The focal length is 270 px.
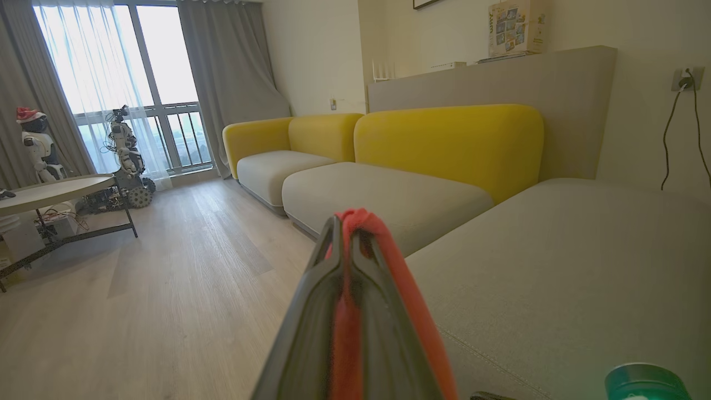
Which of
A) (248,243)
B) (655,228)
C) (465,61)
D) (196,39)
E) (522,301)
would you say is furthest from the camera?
(196,39)

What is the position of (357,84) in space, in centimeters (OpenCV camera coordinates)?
(3.6, -93.2, 237.0)

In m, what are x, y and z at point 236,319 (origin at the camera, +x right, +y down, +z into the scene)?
(-0.455, 0.499, 1.050)

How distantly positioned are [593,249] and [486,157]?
66.5 cm

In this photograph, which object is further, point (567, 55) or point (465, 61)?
point (465, 61)

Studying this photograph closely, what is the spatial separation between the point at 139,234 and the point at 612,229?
2.583 m

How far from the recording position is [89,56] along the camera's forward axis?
2.648m

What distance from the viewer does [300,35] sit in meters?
2.916

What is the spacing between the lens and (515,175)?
117.6 cm

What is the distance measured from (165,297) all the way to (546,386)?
143.4cm

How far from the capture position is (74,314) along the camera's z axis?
3.781ft

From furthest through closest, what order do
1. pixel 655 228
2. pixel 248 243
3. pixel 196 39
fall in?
pixel 196 39 → pixel 248 243 → pixel 655 228

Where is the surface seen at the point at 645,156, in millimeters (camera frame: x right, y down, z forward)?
(1268, -150, 1118)

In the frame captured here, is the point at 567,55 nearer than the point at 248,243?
Yes

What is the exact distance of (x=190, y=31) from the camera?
120.00 inches

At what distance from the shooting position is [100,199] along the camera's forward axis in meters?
2.527

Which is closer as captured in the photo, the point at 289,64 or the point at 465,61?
the point at 465,61

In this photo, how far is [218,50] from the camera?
3224 mm

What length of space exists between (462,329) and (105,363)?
1177mm

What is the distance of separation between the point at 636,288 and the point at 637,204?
50.8 centimetres

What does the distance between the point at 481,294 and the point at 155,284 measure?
4.952 ft

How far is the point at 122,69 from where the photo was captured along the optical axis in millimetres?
2843

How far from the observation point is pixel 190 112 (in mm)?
3358
